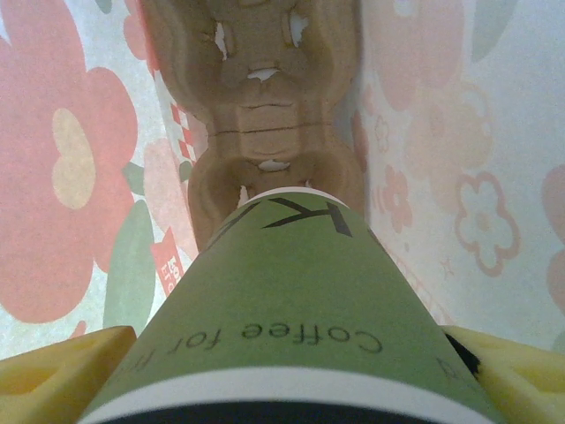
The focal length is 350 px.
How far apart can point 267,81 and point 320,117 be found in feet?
0.138

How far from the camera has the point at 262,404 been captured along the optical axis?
0.155ft

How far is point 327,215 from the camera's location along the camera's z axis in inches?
3.95

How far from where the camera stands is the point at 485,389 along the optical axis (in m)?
0.069

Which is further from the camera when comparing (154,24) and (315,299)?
(154,24)

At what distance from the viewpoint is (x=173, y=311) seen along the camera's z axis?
0.238 feet

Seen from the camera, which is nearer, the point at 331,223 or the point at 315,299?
the point at 315,299

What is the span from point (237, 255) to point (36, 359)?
4.8 cm

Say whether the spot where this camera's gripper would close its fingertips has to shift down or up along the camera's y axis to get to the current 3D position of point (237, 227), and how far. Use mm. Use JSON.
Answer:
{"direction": "up", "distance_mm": 31}

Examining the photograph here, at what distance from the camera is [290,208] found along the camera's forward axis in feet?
0.334

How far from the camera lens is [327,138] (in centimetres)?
20.5

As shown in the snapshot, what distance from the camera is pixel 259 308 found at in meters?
0.065

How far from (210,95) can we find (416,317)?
0.176 meters

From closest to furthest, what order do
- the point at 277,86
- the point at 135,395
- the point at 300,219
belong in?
the point at 135,395
the point at 300,219
the point at 277,86

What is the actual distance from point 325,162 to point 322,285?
0.152m

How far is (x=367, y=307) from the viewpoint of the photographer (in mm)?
68

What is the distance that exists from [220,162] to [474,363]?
164 millimetres

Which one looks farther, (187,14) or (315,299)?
(187,14)

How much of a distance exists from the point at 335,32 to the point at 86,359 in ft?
0.585

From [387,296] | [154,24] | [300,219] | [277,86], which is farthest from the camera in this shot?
[277,86]

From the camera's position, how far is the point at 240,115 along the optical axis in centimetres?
20.2

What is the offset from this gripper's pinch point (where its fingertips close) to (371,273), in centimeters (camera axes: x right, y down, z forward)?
(2.0, -2.1, -1.3)

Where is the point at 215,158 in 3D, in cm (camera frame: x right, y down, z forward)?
(-3.6, -3.2, 20.2)

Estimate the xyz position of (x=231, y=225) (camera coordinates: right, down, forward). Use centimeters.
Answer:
(-1.4, 0.4, 10.1)

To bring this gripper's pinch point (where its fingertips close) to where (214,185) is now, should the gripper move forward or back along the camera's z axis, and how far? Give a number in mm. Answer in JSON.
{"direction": "forward", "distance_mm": 119}

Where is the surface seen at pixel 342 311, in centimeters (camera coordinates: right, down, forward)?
(1.2, 1.8, 6.5)

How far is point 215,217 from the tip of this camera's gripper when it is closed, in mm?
131
